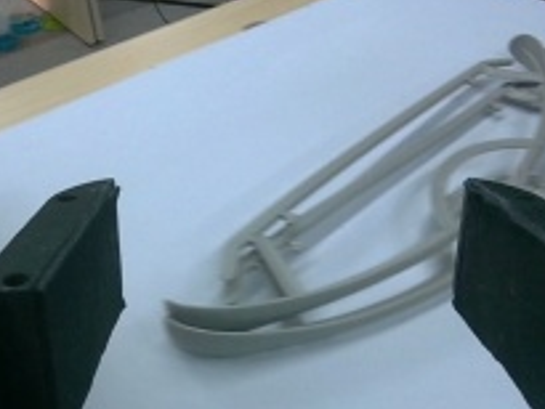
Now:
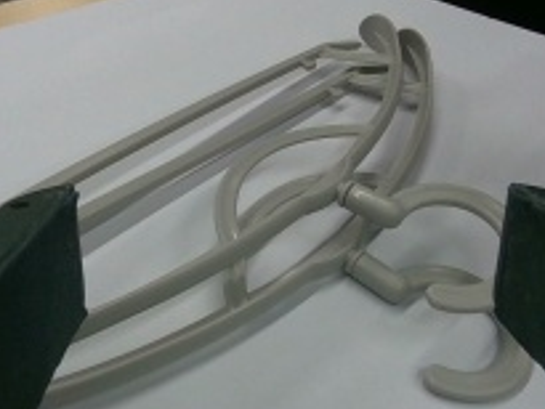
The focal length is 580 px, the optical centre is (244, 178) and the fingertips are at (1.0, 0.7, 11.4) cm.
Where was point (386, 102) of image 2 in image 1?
out of view
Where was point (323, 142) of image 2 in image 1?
[500, 152]
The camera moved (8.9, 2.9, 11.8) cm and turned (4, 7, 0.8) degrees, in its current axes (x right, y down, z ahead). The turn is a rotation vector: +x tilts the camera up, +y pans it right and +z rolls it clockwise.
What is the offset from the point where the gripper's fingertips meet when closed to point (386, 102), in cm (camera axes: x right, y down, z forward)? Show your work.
Same point in image 1: out of view, so can't triangulate
Depth by eye ≈ 35.6 cm
Right of the camera = (x - centre x) · depth / focal length = (386 - 244) · 35.6 / 580 = 8.7 cm
Down from the camera = (y - centre y) · depth / focal length = (102 - 178) · 35.6 / 580 = -4.7 cm
From the fingertips = (right, down, depth) - fingertips = (8.7, -4.7, 35.6) - (1.0, 0.7, 11.4) = (7.7, -5.4, 24.2) cm
Between the fingers? no
